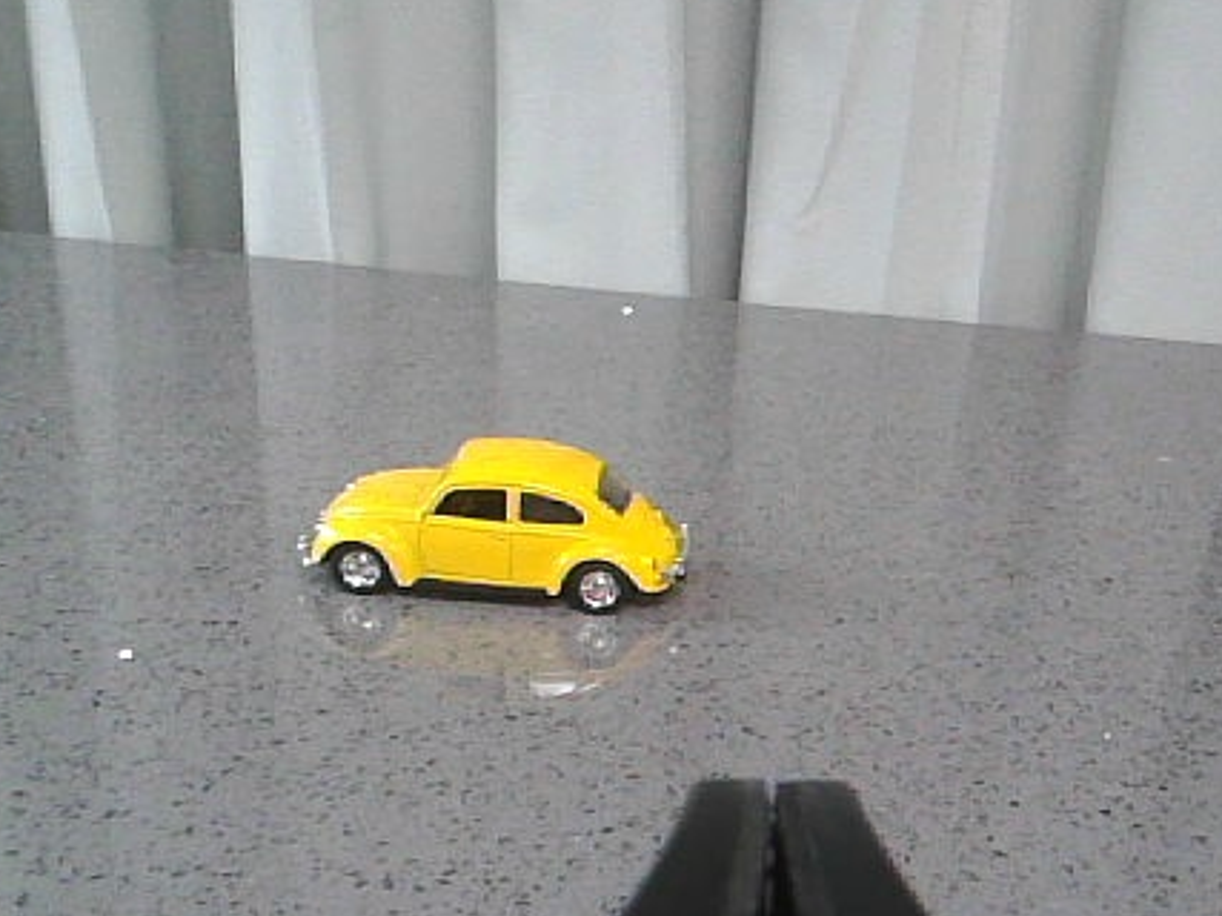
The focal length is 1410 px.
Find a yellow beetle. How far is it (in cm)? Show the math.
Location: (528, 510)
Opposite edges: (330, 505), (684, 535)
Size in pixels = √((684 − 330)² + (535 − 505)²) = 355 px
Physical size ≈ 10.3 cm
Distance = focal length × physical size ÷ size in pixels = 1410 × 10.3 ÷ 355 = 40.9 cm
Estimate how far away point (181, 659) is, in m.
0.369
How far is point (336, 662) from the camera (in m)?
0.374
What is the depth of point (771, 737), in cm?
35.8
